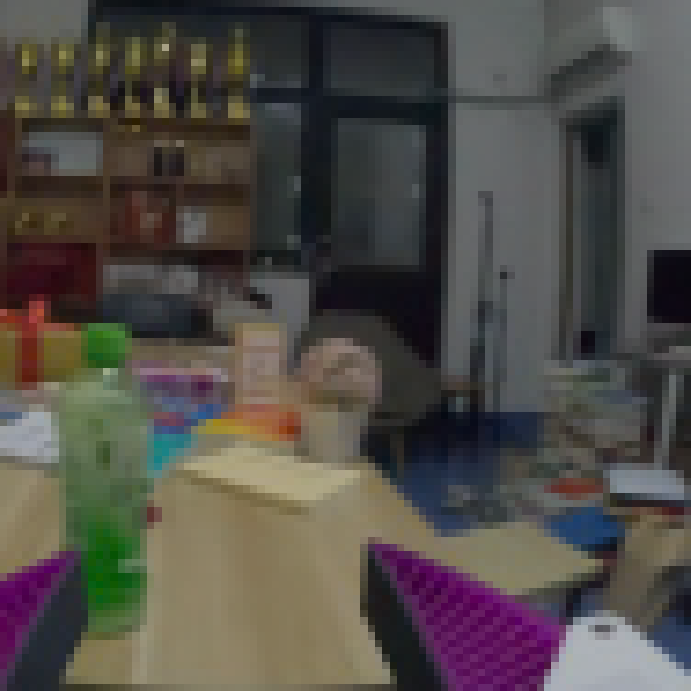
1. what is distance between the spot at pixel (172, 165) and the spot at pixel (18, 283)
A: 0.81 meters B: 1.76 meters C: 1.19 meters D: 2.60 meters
C
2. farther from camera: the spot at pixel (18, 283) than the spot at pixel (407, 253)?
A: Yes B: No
B
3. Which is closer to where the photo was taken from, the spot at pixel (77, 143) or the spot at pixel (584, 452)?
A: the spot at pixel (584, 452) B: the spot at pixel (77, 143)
A
